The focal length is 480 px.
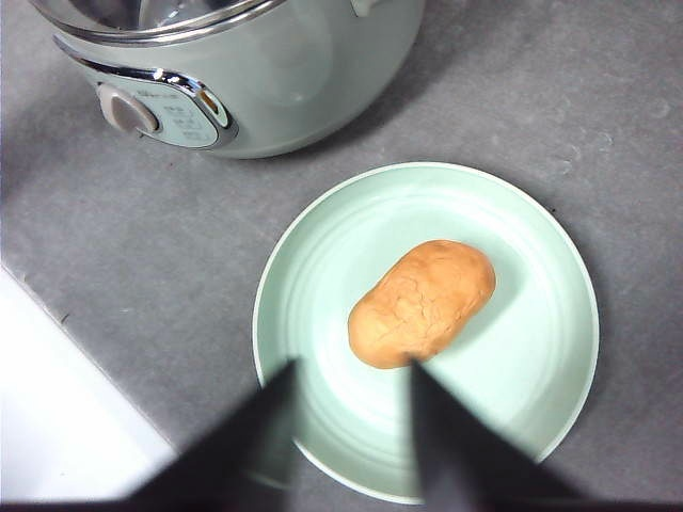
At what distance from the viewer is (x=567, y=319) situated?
0.919 ft

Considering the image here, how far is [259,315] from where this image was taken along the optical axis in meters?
0.304

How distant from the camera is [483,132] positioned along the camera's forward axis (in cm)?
33.9

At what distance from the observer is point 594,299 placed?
266 millimetres

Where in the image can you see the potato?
(424, 302)

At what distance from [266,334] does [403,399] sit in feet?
0.708

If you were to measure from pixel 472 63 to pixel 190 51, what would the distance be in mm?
207

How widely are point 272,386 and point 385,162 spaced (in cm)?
27.1

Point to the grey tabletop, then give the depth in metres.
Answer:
(161, 245), 0.366 metres

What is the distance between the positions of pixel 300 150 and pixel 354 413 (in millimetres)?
194

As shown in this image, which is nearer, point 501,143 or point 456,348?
point 456,348

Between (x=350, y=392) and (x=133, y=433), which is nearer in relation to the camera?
(x=350, y=392)

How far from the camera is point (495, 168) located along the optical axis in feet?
1.081

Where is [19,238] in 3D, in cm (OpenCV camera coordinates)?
(-27.0, -1.3, 39.6)

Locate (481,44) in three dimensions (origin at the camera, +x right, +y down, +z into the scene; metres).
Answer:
(0.098, -0.157, 0.361)

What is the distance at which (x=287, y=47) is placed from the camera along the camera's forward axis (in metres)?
0.260

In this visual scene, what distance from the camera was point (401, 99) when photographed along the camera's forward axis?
362 millimetres

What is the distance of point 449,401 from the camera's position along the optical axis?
0.092 metres

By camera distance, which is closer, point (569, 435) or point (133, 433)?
point (569, 435)
